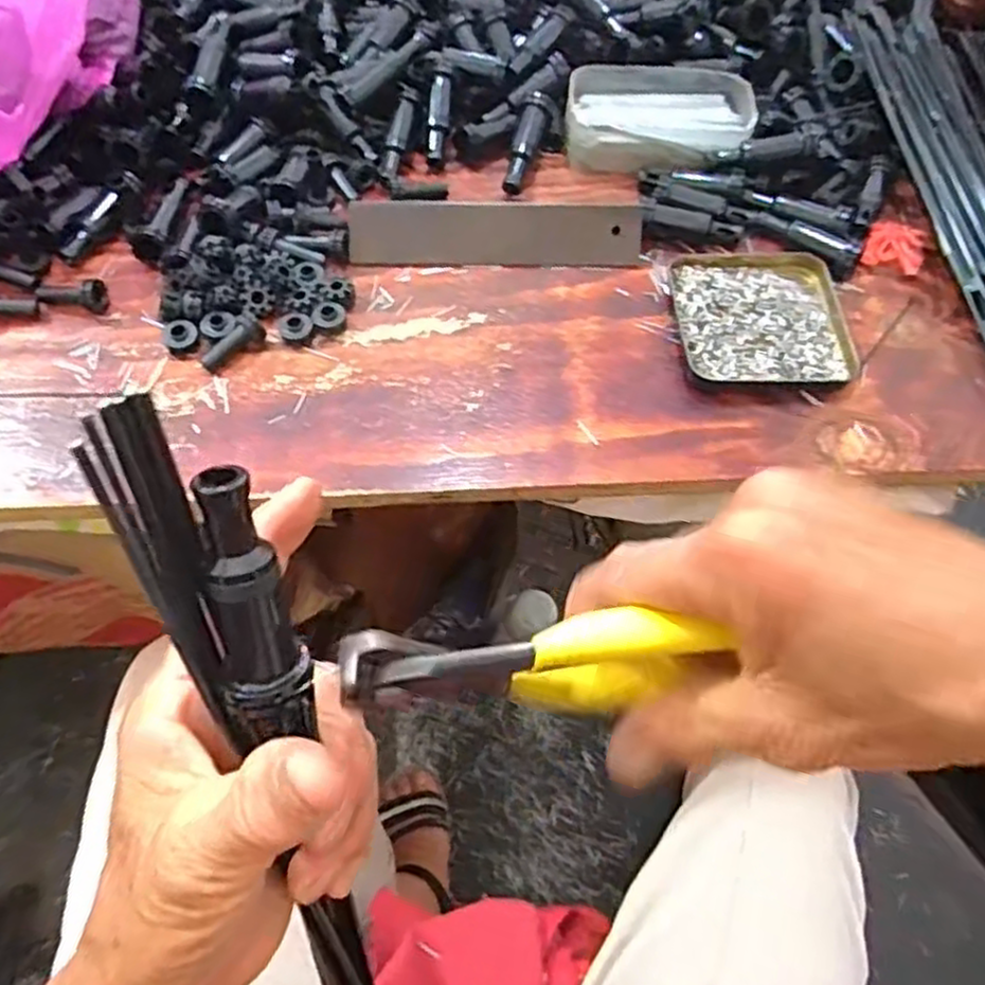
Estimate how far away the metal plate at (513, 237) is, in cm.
46.7
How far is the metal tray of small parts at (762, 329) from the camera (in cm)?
45.0
